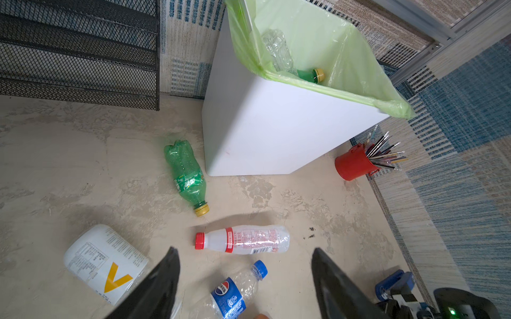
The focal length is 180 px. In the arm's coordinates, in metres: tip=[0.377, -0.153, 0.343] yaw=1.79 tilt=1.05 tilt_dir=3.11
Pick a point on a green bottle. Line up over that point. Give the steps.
Green bottle: pixel (187, 173)
Where the gripper would land: (179, 265)
Error right in the image ≈ -0.016 m (measured parallel to the ground, though from here the point appears right of the landing spot)
Error up in the image ≈ 0.156 m
Image right, in the arm's axes = (cos(yaw), sin(yaw)) = (cos(1.79), sin(1.79)) = (-0.217, 0.976)
Image up, in the arm's axes = (-sin(yaw), cos(yaw)) = (-0.976, -0.217)
Move = error right * image right + error up * image up = -0.016 * (-0.217, 0.976) + 0.156 * (-0.976, -0.217) = (-0.149, -0.049) m
Target = tip + move = (0.377, -0.153) + (-0.149, -0.049) = (0.228, -0.202) m
Distance to move = sqrt((-0.149)^2 + (-0.049)^2) = 0.157 m
Lined up already (within 0.02 m)? 0.157 >= 0.02, so no
